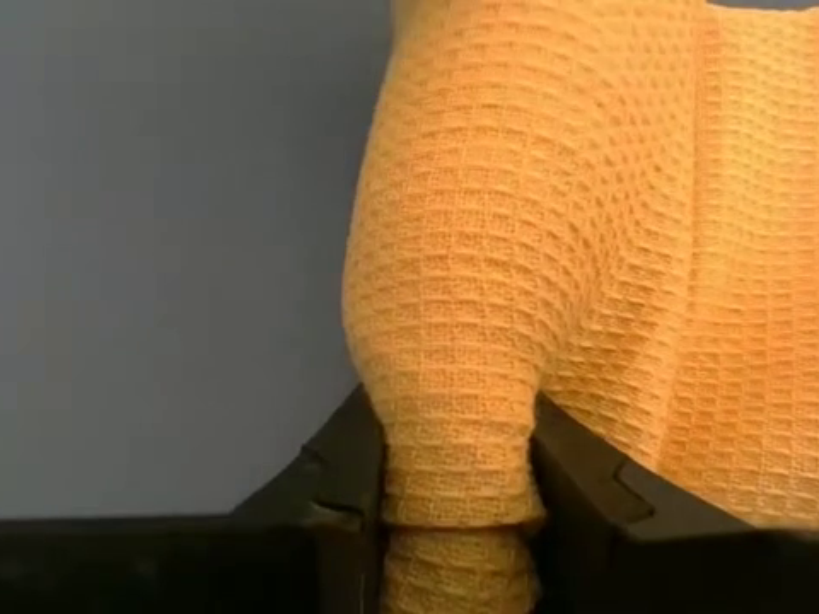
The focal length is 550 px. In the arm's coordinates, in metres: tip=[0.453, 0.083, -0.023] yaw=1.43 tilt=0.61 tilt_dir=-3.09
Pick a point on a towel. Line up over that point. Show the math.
Towel: at (587, 239)
Spot straight below the gripper: (454, 403)
Offset right in the image ≈ 0.024 m
Offset up in the image ≈ 0.027 m
Image right, in the arm's axes = (cos(yaw), sin(yaw)) = (cos(1.43), sin(1.43)) = (0.140, 0.990)
Image up, in the arm's axes = (-sin(yaw), cos(yaw)) = (-0.990, 0.140)
Move = offset right × image right + offset up × image up = 0.024 × (0.140, 0.990) + 0.027 × (-0.990, 0.140) = (-0.023, 0.028) m
New position = tip + move = (0.453, 0.083) + (-0.023, 0.028) = (0.430, 0.111) m
Length of the move = √((-0.023)² + 0.028²) = 0.036 m
Lined up already (within 0.02 m)? 0.036 ≥ 0.02, so no
